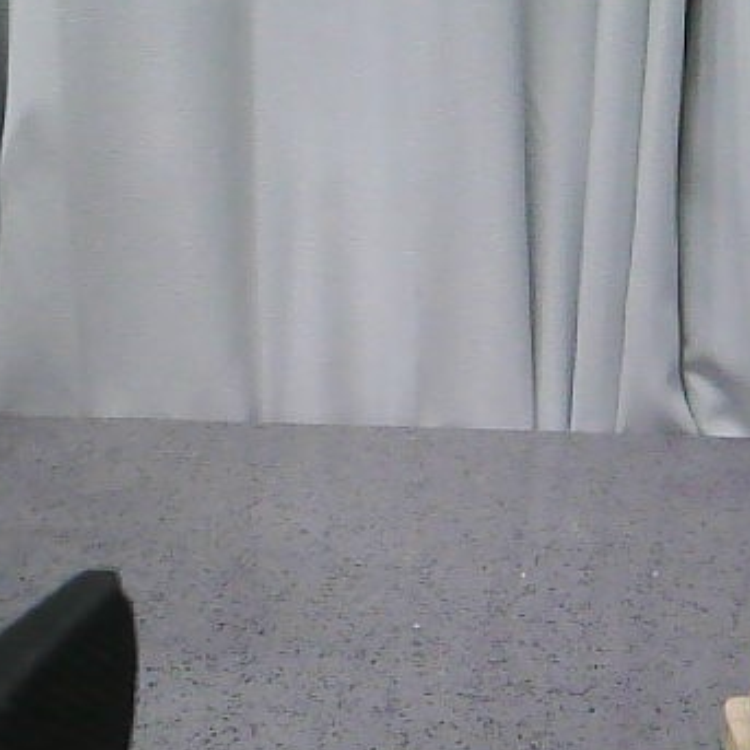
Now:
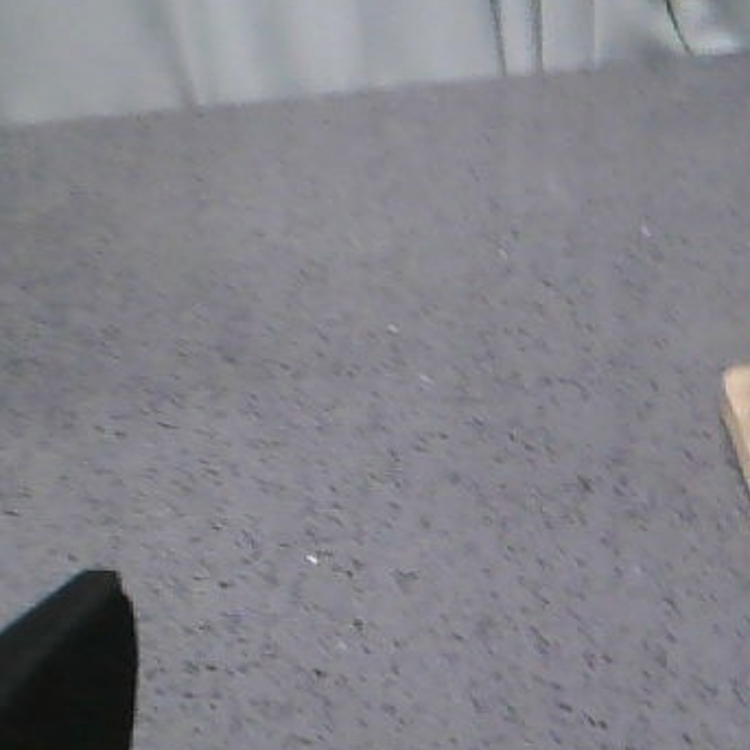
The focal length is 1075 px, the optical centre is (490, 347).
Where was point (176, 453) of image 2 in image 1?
[200, 709]
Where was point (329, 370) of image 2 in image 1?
[353, 654]
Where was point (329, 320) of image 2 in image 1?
[358, 611]
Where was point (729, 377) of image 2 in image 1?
[729, 705]
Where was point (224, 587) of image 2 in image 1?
out of view
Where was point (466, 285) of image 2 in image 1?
[489, 597]
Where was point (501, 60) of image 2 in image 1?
[535, 417]
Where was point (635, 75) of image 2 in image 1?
[654, 446]
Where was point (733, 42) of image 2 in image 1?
[741, 430]
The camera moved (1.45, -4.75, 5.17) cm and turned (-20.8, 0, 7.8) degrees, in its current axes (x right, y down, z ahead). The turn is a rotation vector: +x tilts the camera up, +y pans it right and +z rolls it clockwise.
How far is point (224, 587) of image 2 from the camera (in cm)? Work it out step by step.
Match in image 1: out of view, so can't triangulate
Estimated depth ≈ 38.4 cm
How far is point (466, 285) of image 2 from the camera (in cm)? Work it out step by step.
Match in image 1: (489, 597)
Lens distortion: small
Without the rotation = (489, 597) rotated by (20.8, 0, -7.8) degrees = (496, 201)
Shift in y = 201 - 285 = -84 px
Pixels from centre = 201 - 347 = -146 px
Depth = (focal length × move down - pixels from centre × move ahead) / shift = (1075 × (-4.75) - (-146) × 5.17) / (-84) = (-5106.25 - (-754.82)) / (-84) = -4351.43 / (-84) = 51.8 cm
